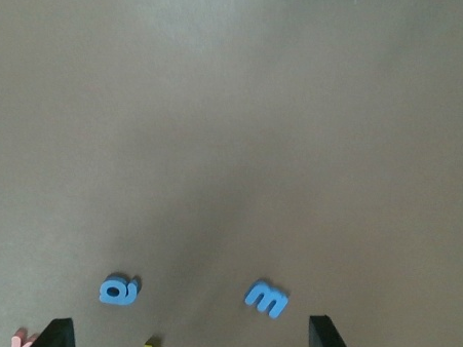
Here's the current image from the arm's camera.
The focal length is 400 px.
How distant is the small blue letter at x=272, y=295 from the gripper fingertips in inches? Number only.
8.5
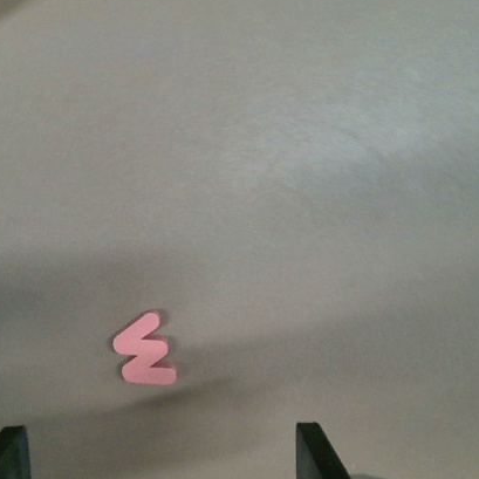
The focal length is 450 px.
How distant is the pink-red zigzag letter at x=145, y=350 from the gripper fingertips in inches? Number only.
2.1
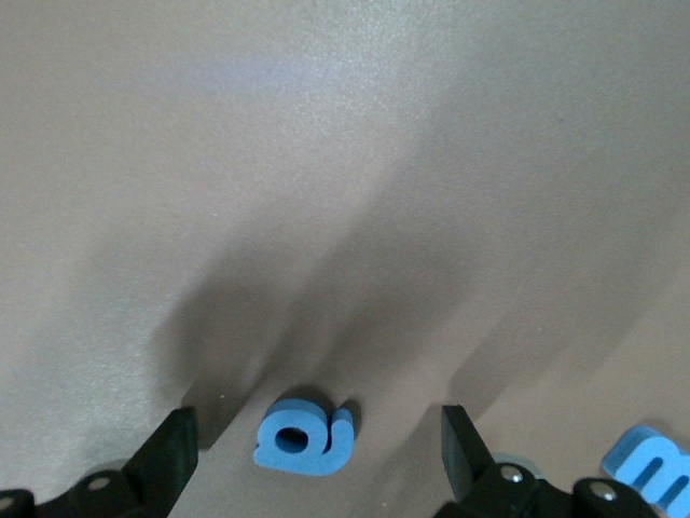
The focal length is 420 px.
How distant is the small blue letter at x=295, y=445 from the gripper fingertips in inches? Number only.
0.8
